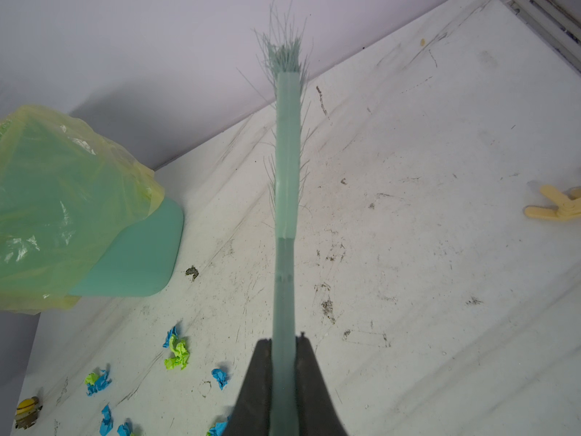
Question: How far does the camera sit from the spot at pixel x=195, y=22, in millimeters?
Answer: about 376 mm

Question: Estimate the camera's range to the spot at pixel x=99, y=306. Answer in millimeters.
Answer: about 521 mm

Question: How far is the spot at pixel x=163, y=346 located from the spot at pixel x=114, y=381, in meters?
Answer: about 0.132 m

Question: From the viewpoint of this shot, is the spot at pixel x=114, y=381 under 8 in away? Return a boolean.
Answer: false

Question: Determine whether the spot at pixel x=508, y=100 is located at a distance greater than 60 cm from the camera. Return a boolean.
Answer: false

